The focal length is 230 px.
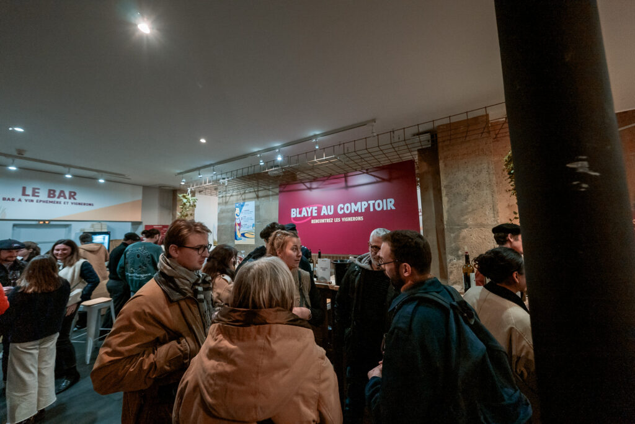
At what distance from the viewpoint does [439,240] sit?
156 inches

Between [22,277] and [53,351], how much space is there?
83 cm

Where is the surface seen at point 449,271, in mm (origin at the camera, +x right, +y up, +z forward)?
(2018, -912, 3551)

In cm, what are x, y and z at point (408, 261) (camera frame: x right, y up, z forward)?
(48, -26, 121)

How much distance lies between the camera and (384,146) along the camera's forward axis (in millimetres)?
4570

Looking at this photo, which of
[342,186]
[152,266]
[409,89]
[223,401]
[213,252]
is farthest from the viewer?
[342,186]

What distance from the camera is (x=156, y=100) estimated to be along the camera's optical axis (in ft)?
10.2

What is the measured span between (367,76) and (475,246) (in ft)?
9.00

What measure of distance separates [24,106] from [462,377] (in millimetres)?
5547

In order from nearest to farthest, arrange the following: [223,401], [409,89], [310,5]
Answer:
[223,401] < [310,5] < [409,89]

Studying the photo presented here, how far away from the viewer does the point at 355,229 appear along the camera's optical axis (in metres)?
4.53

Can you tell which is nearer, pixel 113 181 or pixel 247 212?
pixel 247 212

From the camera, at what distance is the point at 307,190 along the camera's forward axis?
5.27m

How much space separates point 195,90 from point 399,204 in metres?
3.46

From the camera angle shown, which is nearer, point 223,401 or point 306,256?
point 223,401

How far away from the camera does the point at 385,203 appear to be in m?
4.20

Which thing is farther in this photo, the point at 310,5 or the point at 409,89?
the point at 409,89

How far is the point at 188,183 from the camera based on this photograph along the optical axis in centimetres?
793

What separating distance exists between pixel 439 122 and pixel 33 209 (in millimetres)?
10093

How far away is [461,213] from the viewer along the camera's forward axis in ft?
11.5

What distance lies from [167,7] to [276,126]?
6.76 feet

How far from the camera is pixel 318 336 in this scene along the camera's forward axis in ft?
8.72

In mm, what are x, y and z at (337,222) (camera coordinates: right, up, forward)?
(400, -210, 4770)
